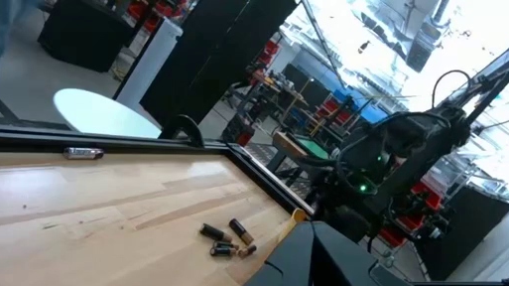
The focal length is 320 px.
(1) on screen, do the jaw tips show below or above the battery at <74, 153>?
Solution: Below.
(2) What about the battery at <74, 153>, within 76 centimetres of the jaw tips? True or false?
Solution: True.
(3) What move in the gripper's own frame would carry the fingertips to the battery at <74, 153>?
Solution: 27.2 centimetres to the left / 4.6 centimetres down / 28.6 centimetres forward.
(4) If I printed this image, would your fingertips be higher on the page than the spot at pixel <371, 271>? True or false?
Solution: True.
